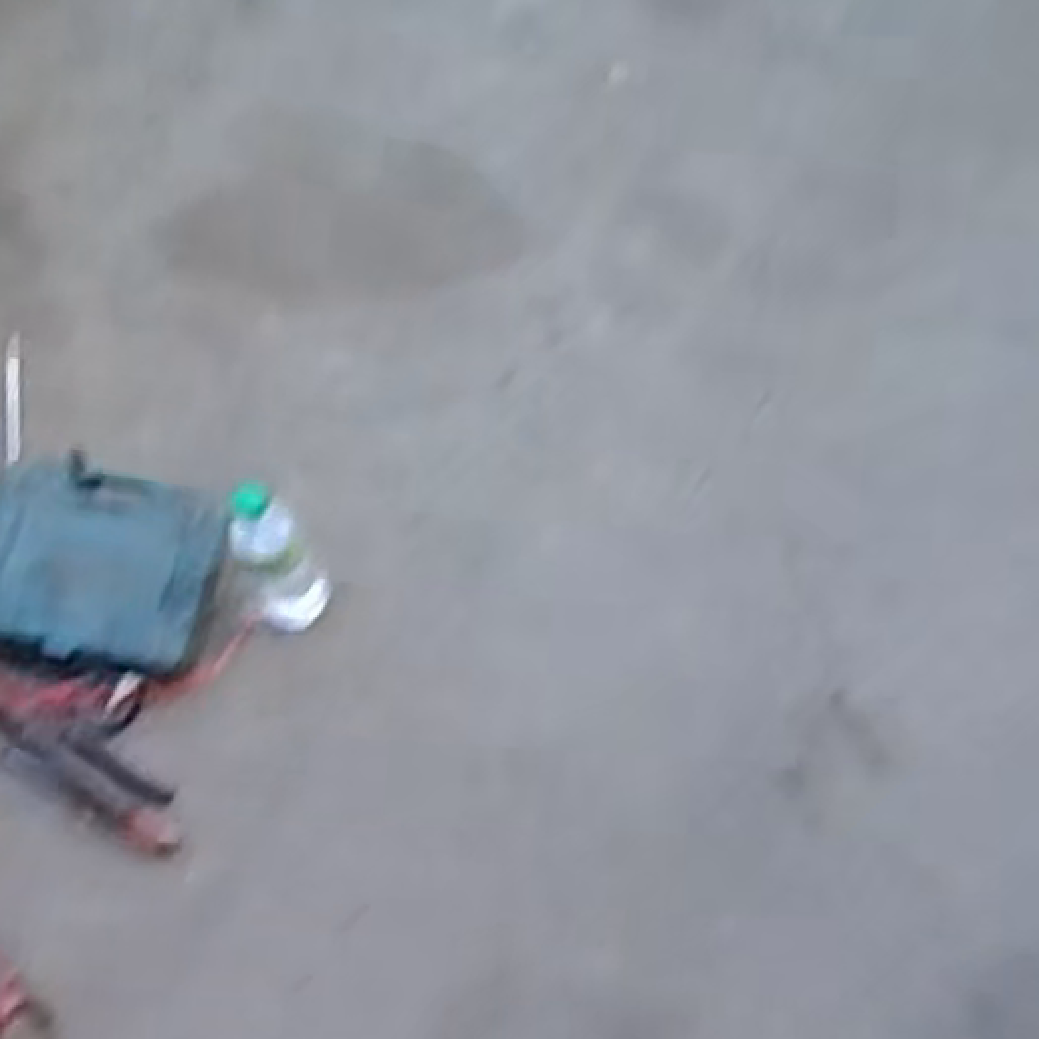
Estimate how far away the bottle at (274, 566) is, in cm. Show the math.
Edge pixels: (233, 489), (312, 625)
Real span ≈ 14.9 cm
Apparent span = √((312 − 233)² + (625 − 489)²) = 157 px
Focal length ≈ 1430 px
Depth = focal length × real span / apparent span = 1430 × 14.9 / 157 = 135.7 cm
